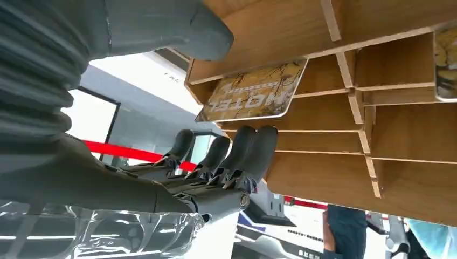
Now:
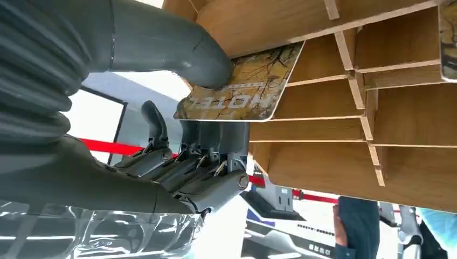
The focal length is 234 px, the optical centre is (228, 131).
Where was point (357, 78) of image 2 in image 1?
[356, 95]
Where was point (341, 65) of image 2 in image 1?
[342, 82]
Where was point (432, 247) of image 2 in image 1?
[419, 256]
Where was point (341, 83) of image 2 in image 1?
[342, 99]
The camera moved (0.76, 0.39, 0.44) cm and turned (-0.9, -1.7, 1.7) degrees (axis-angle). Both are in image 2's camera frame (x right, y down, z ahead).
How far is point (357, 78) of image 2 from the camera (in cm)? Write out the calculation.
Same point in image 1: (356, 95)
Lens distortion: small
Corrected for the turn = (356, 95) rotated by (0.9, 1.7, -1.7) degrees = (364, 87)
Shift in y = 87 - 78 = 9 px, too small to triangulate
Depth ≈ 11.2 cm
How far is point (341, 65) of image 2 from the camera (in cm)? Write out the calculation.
Same point in image 1: (342, 82)
Lens distortion: small
Corrected for the turn = (342, 82) rotated by (0.9, 1.7, -1.7) degrees = (350, 74)
Shift in x = 350 - 341 = 9 px, too small to triangulate
Depth ≈ 11.5 cm
